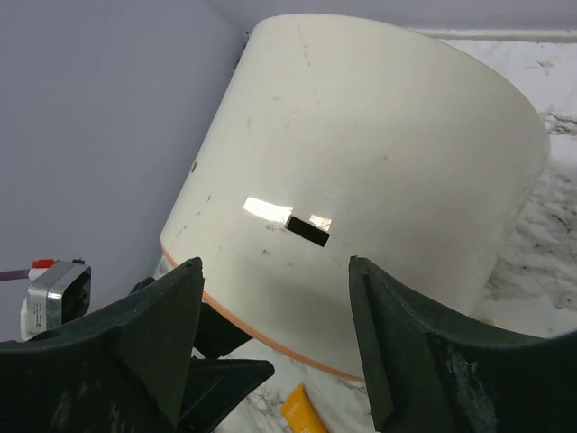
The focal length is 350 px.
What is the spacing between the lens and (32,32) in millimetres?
493

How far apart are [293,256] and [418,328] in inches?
4.06

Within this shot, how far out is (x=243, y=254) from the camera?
18.4 centimetres

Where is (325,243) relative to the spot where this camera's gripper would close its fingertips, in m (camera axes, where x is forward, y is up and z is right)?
(0.021, 0.008, 0.022)

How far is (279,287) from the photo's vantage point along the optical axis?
0.574ft

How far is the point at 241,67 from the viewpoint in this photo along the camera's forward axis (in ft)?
0.768

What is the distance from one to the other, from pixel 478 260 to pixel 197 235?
0.161 metres

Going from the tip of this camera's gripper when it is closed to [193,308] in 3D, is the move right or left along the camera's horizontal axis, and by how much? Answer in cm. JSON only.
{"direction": "left", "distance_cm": 3.0}

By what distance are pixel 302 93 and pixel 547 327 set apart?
0.287 m

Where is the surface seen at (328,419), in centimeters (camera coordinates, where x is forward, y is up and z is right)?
(40.5, -23.1, 4.3)

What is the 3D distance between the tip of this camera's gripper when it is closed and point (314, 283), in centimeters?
3.0

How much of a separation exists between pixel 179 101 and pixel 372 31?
56.9 centimetres

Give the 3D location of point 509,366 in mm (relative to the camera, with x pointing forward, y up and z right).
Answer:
(46, -20, 29)

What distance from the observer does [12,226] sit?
0.558 m

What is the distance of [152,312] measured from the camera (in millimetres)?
94

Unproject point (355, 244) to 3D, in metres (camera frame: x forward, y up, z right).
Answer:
(0.169, -0.012, 0.031)

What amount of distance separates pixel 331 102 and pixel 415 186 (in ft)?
0.190

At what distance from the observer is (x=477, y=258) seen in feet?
0.641

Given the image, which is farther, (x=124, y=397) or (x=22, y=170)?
(x=22, y=170)

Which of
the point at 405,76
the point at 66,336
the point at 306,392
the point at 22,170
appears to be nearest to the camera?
the point at 66,336

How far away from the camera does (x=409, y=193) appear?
6.60 inches

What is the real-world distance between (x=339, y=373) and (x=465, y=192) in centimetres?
10.9

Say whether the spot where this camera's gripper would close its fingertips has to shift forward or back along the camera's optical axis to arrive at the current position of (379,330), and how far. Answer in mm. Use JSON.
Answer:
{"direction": "back", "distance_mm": 46}

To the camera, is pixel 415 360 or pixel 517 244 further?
pixel 517 244

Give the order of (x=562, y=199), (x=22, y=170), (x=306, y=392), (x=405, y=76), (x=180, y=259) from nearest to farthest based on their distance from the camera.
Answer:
(x=405, y=76), (x=180, y=259), (x=562, y=199), (x=306, y=392), (x=22, y=170)

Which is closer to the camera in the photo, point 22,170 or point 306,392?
point 306,392

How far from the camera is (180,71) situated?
0.647 meters
